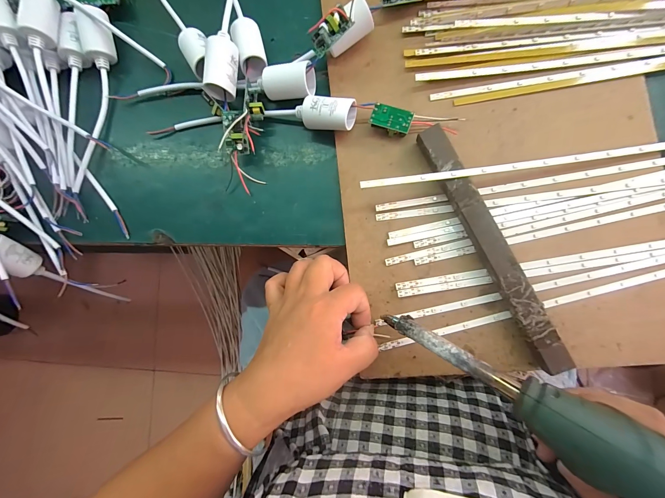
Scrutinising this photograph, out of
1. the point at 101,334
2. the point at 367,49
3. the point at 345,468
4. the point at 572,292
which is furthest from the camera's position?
the point at 101,334

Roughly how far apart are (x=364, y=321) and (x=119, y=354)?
144.8cm

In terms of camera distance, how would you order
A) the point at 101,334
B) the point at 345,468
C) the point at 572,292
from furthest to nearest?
the point at 101,334, the point at 572,292, the point at 345,468

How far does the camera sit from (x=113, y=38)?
0.958 feet

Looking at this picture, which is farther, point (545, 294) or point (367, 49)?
point (367, 49)

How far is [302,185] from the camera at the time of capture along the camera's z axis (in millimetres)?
270

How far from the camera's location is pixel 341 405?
27.6 centimetres

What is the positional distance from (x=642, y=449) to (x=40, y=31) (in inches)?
21.26

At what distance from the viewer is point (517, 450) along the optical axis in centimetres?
22.5

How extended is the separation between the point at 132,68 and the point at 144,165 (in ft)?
0.360

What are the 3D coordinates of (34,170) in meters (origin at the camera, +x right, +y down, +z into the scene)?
(-0.303, -0.080, 0.289)

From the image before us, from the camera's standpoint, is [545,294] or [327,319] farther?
[545,294]

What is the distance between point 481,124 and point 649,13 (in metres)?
0.156

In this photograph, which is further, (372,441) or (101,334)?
(101,334)

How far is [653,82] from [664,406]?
102.7 cm

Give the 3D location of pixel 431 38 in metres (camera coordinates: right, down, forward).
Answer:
(0.091, -0.193, 0.260)

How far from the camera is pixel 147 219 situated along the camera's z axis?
0.293 metres

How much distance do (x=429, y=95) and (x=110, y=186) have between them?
0.335 meters

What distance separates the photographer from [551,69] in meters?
0.246

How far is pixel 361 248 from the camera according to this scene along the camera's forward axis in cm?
25.7

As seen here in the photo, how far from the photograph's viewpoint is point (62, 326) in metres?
1.237

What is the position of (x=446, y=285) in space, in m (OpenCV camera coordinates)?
(0.099, 0.032, 0.244)

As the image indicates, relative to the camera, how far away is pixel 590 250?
23.4 centimetres
